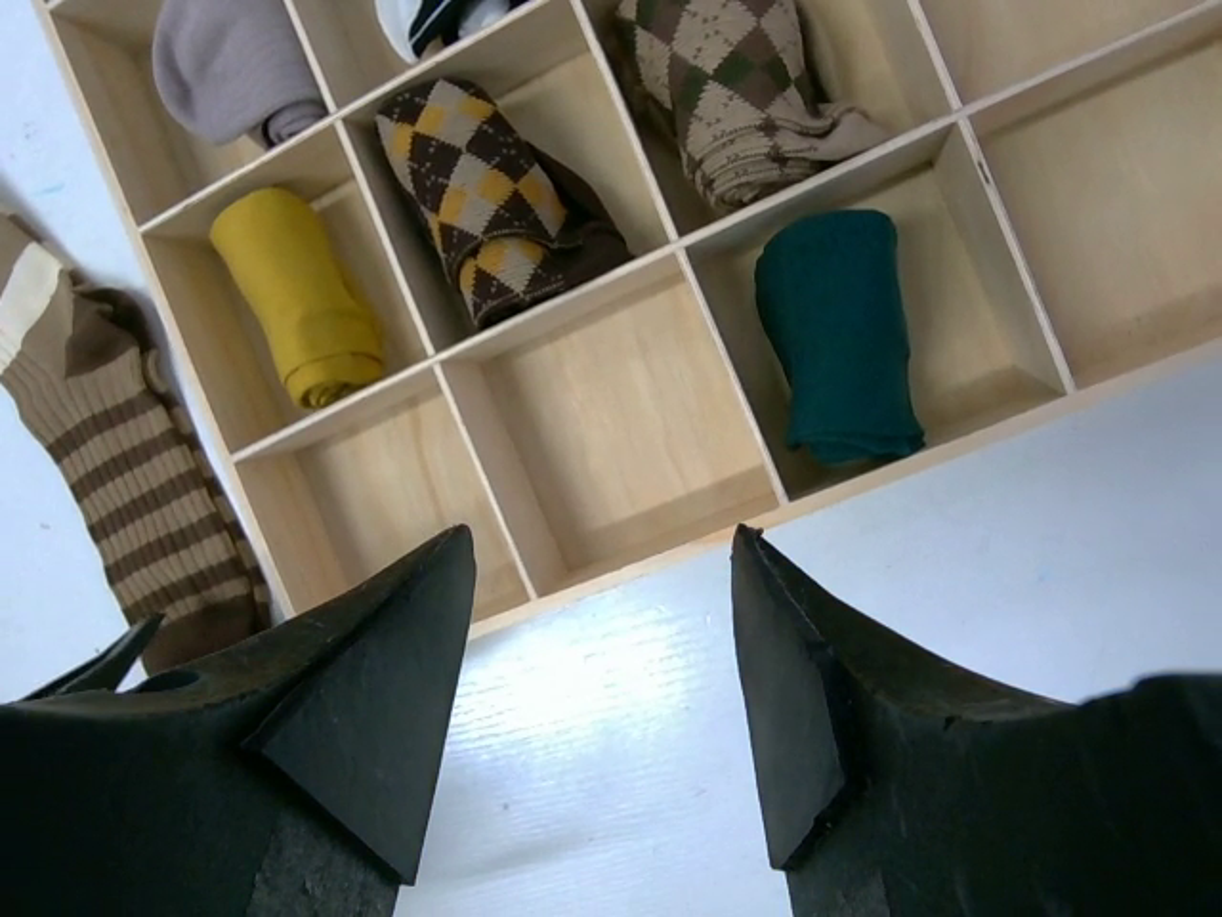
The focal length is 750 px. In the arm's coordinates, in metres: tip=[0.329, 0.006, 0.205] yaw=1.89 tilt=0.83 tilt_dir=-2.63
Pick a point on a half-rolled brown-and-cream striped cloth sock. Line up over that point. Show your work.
Half-rolled brown-and-cream striped cloth sock: at (86, 386)
Where the gripper would land: (709, 467)
Error right in the picture ≈ -0.323 m
Error up in the picture ≈ 0.038 m
Picture right, in the arm's axes = (cos(yaw), sin(yaw)) = (cos(1.89), sin(1.89)) = (-0.314, 0.949)
Picture up, in the arm's axes = (-sin(yaw), cos(yaw)) = (-0.949, -0.314)
Move = error right * picture right + error up * picture up = -0.323 * (-0.314, 0.949) + 0.038 * (-0.949, -0.314) = (0.065, -0.318) m
Target = tip + move = (0.329, 0.006) + (0.065, -0.318) = (0.394, -0.312) m
Length of the move = sqrt(0.065^2 + (-0.318)^2) = 0.325 m
Lined up before moving (within 0.02 m)? 0.325 >= 0.02, so no
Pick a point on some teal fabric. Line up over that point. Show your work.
Teal fabric: at (829, 300)
Where the gripper would land: (709, 467)
Error right in the picture ≈ 0.050 m
Error up in the picture ≈ 0.066 m
Picture right, in the arm's axes = (cos(yaw), sin(yaw)) = (cos(1.89), sin(1.89)) = (-0.314, 0.949)
Picture up, in the arm's axes = (-sin(yaw), cos(yaw)) = (-0.949, -0.314)
Move = error right * picture right + error up * picture up = 0.050 * (-0.314, 0.949) + 0.066 * (-0.949, -0.314) = (-0.078, 0.027) m
Target = tip + move = (0.329, 0.006) + (-0.078, 0.027) = (0.251, 0.033) m
Length of the move = sqrt((-0.078)^2 + 0.027^2) = 0.083 m
Lined up before moving (within 0.02 m)? 0.083 >= 0.02, so no
